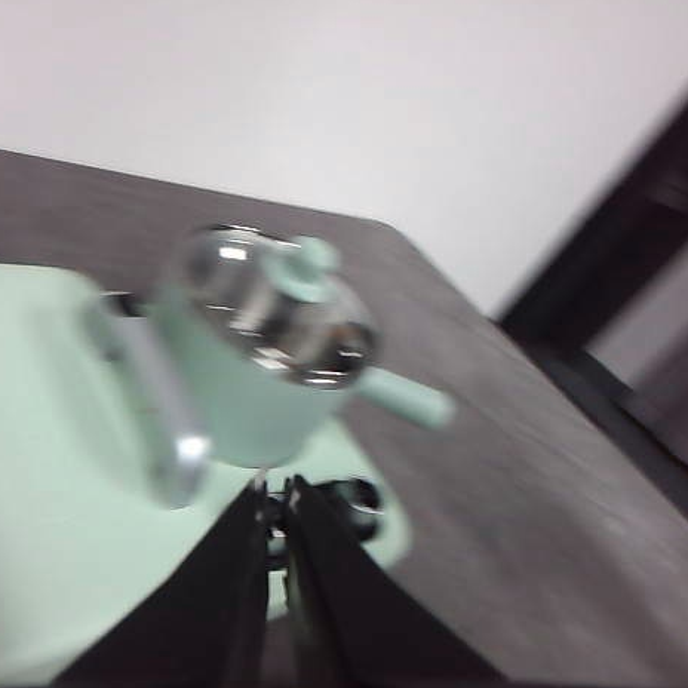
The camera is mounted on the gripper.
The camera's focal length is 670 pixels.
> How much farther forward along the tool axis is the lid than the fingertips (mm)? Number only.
324
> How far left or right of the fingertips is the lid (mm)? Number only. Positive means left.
+5
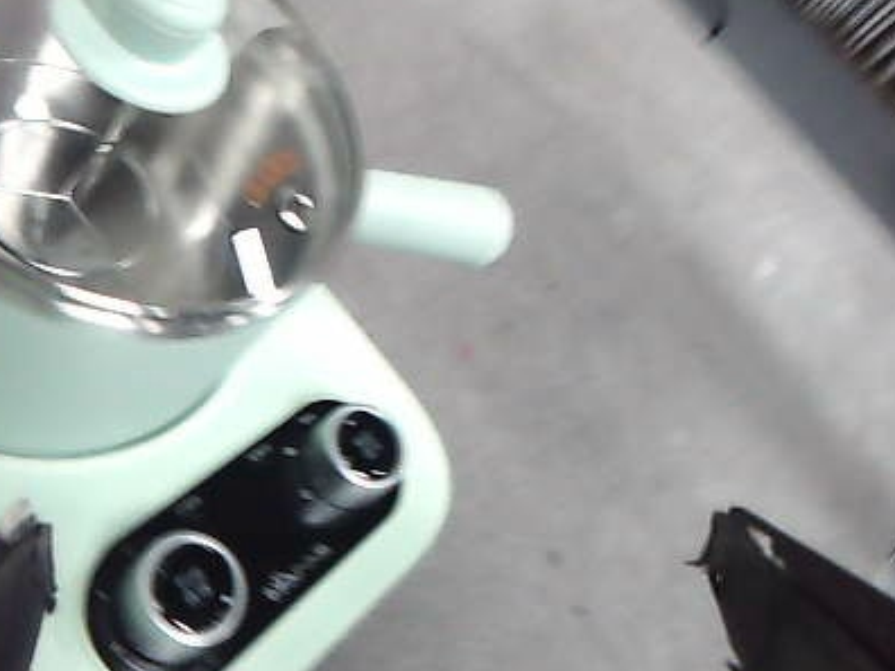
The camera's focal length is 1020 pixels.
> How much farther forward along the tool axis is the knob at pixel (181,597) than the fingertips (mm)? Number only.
142
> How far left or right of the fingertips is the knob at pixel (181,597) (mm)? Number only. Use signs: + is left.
+59
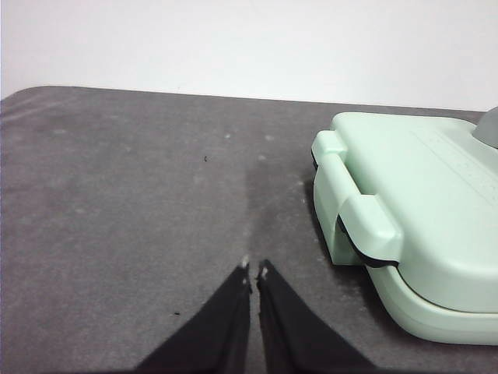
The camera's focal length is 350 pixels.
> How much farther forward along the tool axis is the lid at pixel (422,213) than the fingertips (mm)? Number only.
107
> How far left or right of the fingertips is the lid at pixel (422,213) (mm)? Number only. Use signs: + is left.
-109
